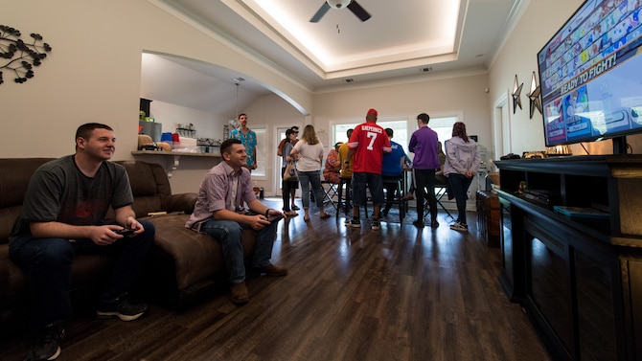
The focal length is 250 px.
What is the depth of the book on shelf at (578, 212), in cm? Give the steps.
Edges: (553, 210), (609, 214)
True size ~ 18.3 cm
Size in pixels = sqrt((609 - 553)**2 + (214 - 210)**2) = 56 px
Distance = focal length * true size / size in pixels = 250 * 18.3 / 56 = 81.7 cm
